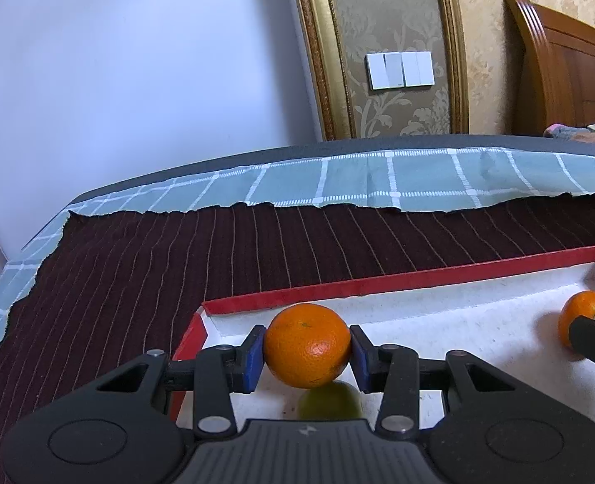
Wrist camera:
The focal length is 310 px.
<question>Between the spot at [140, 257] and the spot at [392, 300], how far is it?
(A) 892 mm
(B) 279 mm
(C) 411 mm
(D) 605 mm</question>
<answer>(B)</answer>
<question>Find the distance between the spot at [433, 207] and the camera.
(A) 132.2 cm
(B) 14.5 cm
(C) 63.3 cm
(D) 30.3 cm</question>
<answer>(D)</answer>
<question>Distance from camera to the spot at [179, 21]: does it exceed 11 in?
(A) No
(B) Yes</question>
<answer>(B)</answer>
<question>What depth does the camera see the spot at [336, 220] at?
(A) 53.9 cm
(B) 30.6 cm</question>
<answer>(B)</answer>
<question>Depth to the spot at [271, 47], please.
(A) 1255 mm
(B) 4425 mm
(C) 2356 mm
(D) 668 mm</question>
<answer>(D)</answer>
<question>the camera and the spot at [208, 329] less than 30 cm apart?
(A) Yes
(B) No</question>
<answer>(A)</answer>
